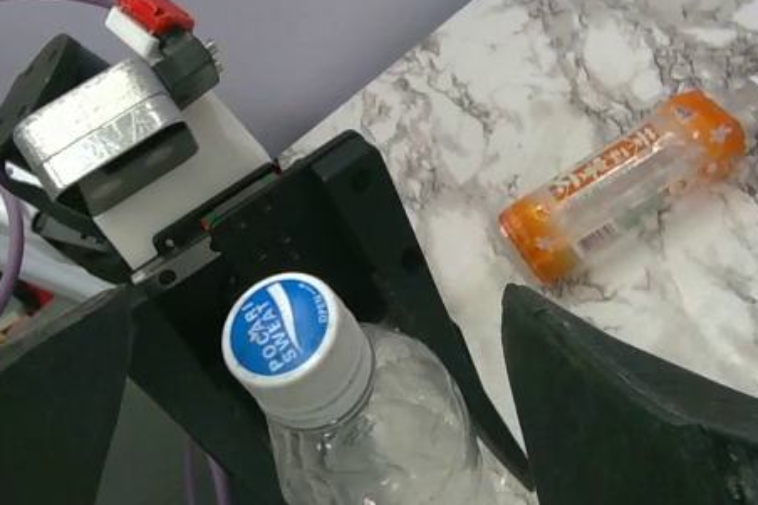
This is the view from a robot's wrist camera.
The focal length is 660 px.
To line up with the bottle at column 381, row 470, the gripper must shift right.
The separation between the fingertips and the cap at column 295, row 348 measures 1.1 centimetres.
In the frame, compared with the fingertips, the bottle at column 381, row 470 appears lower.
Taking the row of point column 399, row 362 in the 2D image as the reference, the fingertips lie above it.
